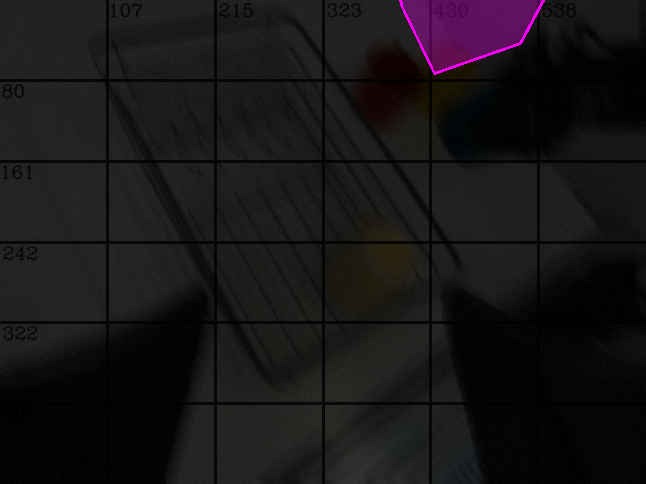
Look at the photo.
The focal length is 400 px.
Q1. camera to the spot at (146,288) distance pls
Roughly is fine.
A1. 43 cm from the camera.

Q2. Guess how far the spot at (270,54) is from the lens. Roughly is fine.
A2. Roughly 49 cm from the viewpoint.

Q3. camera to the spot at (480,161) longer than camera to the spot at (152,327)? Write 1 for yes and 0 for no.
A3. 1

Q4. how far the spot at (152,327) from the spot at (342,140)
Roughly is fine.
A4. About 53 cm.

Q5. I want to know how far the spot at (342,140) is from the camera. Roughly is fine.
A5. It's 59 cm away.

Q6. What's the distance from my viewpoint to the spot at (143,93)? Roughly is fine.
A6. About 42 cm from the camera.

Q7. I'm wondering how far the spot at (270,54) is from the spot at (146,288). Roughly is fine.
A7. Best guess: 32 cm.

